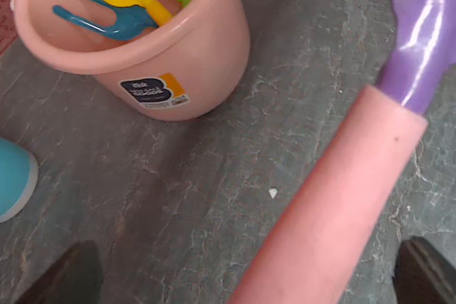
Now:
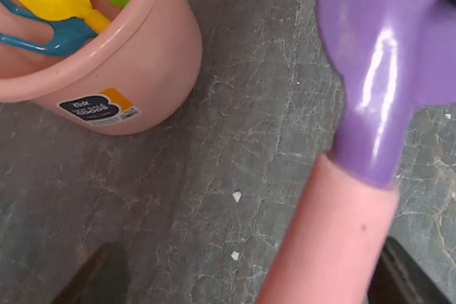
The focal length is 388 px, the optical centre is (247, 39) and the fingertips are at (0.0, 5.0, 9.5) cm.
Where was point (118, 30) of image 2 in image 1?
[186, 18]
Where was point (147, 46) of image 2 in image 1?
[203, 37]
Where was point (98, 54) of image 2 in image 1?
[167, 38]
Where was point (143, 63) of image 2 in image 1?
[197, 53]
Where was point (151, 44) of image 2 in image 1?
[206, 36]
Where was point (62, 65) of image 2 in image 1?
[130, 46]
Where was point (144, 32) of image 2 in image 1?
[204, 24]
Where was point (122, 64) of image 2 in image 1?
[180, 52]
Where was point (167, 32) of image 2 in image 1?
[221, 27]
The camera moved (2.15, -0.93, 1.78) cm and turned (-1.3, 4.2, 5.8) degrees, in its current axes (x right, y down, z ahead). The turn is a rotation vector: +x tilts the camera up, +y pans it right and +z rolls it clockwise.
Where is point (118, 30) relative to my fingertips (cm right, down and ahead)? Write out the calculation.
Same point in image 1: (186, 18)
Lens distortion: small
Corrected for the turn = (186, 18) rotated by (1.3, -4.2, -5.8) degrees = (154, 17)
Disparity in x = 154 - 118 = 36 px
Pixels from centre = 154 - 247 = -93 px
Depth = (focal length * move right - pixels from centre * move ahead) / disparity = (388 * 2.15 - (-93) * 1.78) / 36 = (834.2 - (-165.54)) / 36 = 999.74 / 36 = 27.8 cm
Right of the camera = (x - centre x) * depth / focal length = (118 - 247) * 27.8 / 388 = -9.2 cm
Down from the camera = (y - centre y) * depth / focal length = (30 - 39) * 27.8 / 388 = -0.6 cm
From the fingertips = (right, down, depth) - fingertips = (-9.2, -0.6, 27.8) - (0.0, 5.0, 9.5) = (-9.2, -5.6, 18.3) cm
Would closing now pinch that exact spot? no
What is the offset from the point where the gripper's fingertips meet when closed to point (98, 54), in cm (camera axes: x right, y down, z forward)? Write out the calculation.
Same point in image 1: (167, 38)
Lens distortion: small
Corrected for the turn = (167, 38) rotated by (1.3, -4.2, -5.8) degrees = (137, 39)
Disparity in x = 137 - 98 = 39 px
Pixels from centre = 137 - 247 = -110 px
Depth = (focal length * move right - pixels from centre * move ahead) / disparity = (388 * 2.15 - (-110) * 1.78) / 39 = (834.2 - (-195.8)) / 39 = 1030 / 39 = 26.4 cm
Right of the camera = (x - centre x) * depth / focal length = (98 - 247) * 26.4 / 388 = -10.1 cm
Down from the camera = (y - centre y) * depth / focal length = (54 - 39) * 26.4 / 388 = 1.0 cm
From the fingertips = (right, down, depth) - fingertips = (-10.1, 1.0, 26.4) - (0.0, 5.0, 9.5) = (-10.1, -4.0, 16.9) cm
Would closing now pinch that exact spot? no
